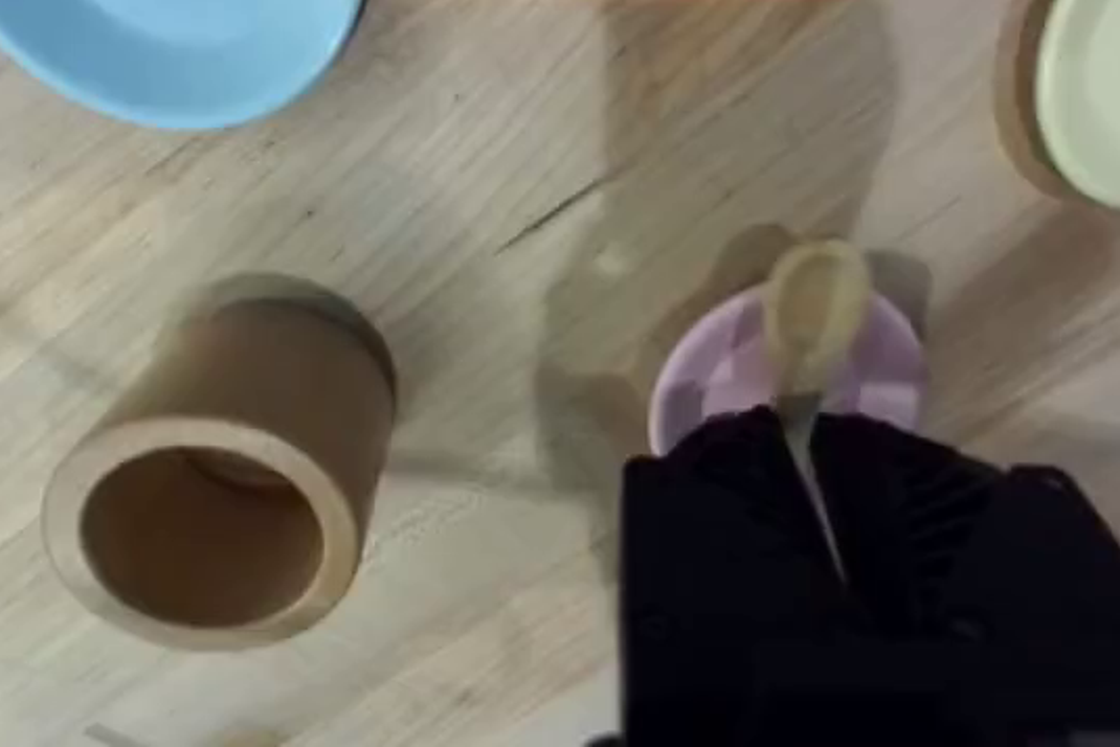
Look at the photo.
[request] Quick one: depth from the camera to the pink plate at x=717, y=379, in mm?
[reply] About 209 mm
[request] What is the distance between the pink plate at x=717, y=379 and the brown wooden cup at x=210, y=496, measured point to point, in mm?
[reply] About 133 mm
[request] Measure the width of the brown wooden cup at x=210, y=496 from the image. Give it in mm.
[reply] About 55 mm
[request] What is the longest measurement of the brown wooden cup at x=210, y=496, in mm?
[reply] About 84 mm
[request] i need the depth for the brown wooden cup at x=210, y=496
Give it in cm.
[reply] About 18.8 cm
